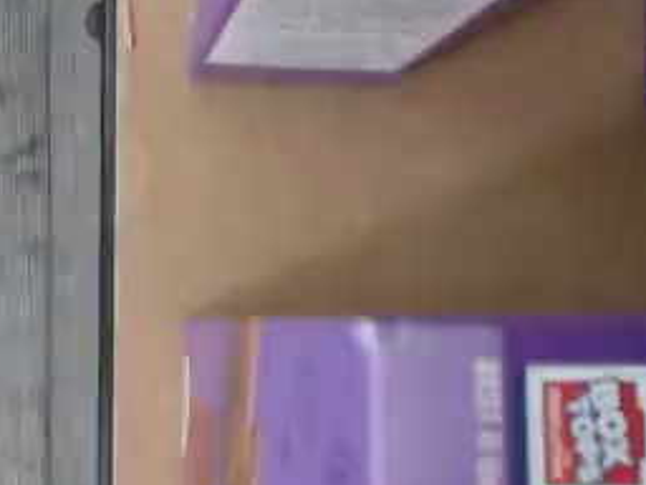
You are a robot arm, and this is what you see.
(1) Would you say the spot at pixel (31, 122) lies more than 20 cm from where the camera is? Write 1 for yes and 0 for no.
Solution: 1
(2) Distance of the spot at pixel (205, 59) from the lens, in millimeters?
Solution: 318 mm or so.
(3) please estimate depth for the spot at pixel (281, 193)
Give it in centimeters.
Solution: About 34.6 cm.
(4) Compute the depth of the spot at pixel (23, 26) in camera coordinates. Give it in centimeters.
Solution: Looks like 40.5 cm.
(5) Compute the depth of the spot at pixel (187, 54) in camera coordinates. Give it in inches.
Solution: It's 13.4 in away.
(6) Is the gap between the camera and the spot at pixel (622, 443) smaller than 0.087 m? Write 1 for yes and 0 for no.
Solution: 0
